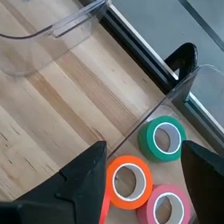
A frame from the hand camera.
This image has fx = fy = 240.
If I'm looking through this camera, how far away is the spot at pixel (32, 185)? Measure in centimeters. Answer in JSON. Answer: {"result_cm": 26.9}
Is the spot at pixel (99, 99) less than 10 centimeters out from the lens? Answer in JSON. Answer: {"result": false}
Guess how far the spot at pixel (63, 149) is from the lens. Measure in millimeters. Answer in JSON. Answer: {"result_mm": 290}
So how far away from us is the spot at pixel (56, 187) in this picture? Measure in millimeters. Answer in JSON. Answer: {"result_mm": 66}
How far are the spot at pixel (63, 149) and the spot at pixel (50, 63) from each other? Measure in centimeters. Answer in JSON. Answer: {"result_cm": 11.4}
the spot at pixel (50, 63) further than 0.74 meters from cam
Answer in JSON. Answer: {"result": false}
